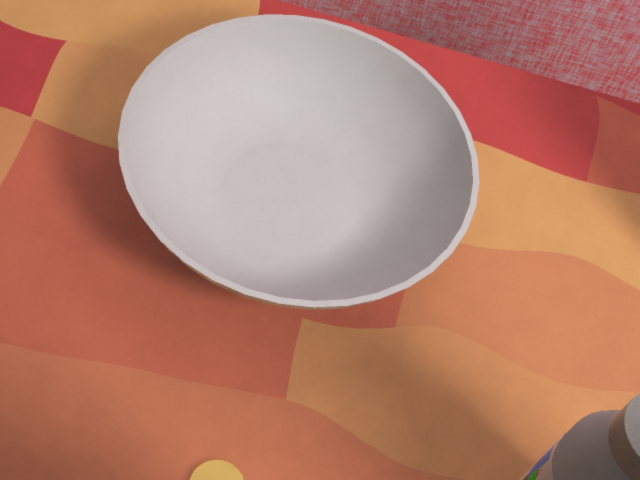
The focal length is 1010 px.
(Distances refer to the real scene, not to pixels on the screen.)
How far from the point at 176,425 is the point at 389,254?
0.126m

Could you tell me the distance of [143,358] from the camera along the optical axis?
1.425ft

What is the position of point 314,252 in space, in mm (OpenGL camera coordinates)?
(-3, -6, -474)

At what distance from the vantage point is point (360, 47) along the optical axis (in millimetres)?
503

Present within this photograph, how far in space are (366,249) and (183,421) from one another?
121 mm

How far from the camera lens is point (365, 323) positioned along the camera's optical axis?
18.23 inches

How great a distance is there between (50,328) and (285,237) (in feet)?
0.377

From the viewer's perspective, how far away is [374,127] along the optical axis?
0.509m

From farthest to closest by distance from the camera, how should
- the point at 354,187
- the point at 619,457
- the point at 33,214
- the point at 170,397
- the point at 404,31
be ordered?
the point at 404,31, the point at 354,187, the point at 33,214, the point at 170,397, the point at 619,457

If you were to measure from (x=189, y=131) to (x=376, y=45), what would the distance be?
102mm

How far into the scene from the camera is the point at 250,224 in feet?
1.563

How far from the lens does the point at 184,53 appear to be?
47.9 centimetres

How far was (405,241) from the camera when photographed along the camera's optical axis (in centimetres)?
47.3

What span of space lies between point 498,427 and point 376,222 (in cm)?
11.3

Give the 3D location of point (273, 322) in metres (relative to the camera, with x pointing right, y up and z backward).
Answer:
(-0.021, -0.037, -0.455)

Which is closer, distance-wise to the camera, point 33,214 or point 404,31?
point 33,214

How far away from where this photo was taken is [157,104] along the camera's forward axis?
0.472 metres

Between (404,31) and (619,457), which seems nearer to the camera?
(619,457)

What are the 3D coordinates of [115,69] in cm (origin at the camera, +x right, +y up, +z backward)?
(-10.5, 8.8, -51.8)

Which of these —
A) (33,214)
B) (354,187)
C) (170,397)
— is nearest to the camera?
(170,397)

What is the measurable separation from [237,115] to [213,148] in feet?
0.074

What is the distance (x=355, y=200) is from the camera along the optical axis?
495 millimetres

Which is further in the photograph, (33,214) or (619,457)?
(33,214)
